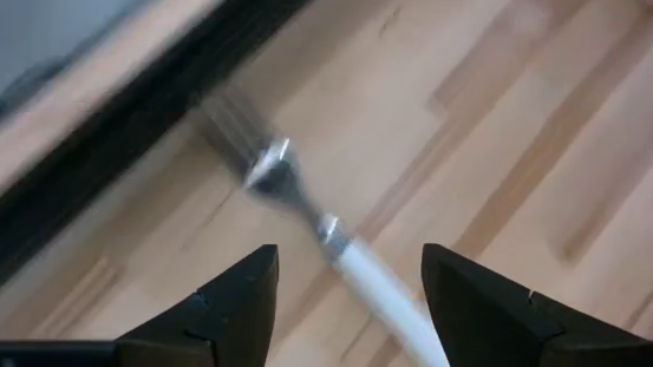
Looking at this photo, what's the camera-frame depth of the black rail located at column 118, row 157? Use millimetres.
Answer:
The camera is 142 mm from the black rail located at column 118, row 157.
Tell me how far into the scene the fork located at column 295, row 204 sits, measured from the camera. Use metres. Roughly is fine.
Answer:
0.16 m, roughly.
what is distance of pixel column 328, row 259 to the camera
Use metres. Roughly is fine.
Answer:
Roughly 0.16 m.
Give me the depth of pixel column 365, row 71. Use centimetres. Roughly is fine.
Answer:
I'd estimate 17 cm.
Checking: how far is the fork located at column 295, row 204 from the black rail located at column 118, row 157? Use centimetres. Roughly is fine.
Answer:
They're about 7 cm apart.
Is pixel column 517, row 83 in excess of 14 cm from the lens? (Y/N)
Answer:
Y
